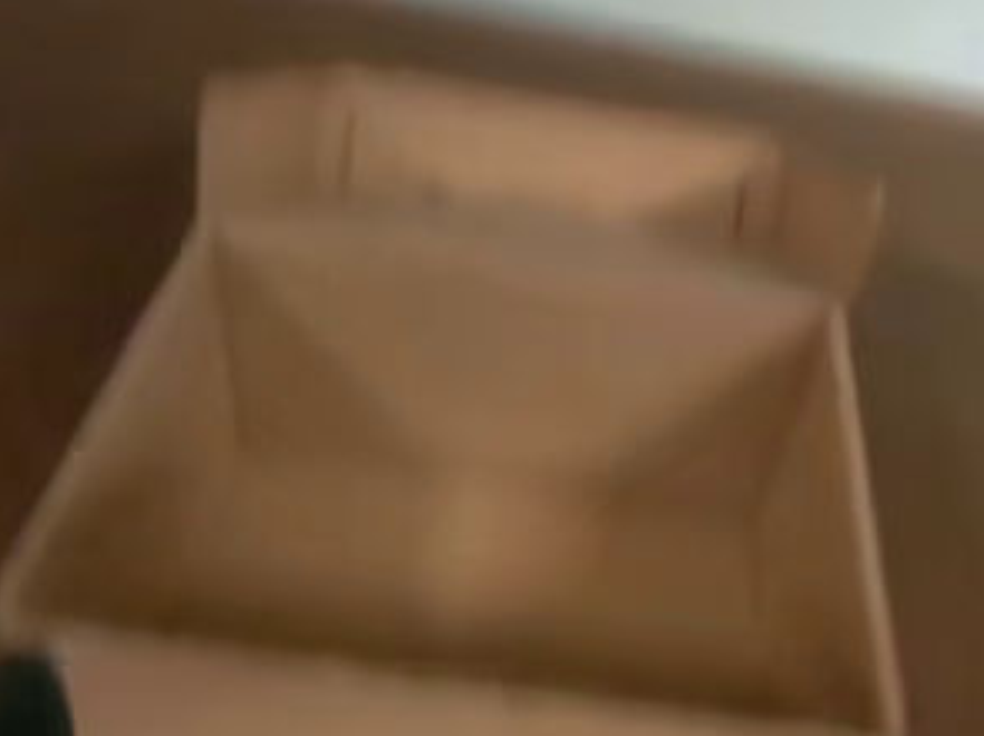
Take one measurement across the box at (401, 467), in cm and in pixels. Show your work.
Actual size ≈ 20.3 cm
Edge pixels: (83, 432), (871, 519)
Apparent size = √((871 - 83)² + (519 - 432)²) = 793 px
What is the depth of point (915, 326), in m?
0.483
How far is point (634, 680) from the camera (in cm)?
34.2
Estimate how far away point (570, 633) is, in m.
0.351
